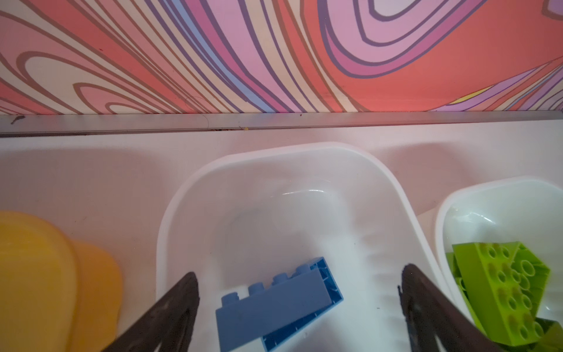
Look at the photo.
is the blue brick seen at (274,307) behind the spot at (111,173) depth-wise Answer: no
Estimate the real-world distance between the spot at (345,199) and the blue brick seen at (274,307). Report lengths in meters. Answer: ~0.113m
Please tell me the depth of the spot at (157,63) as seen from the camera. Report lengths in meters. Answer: It's about 0.186m away.
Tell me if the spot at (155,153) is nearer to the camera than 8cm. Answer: no
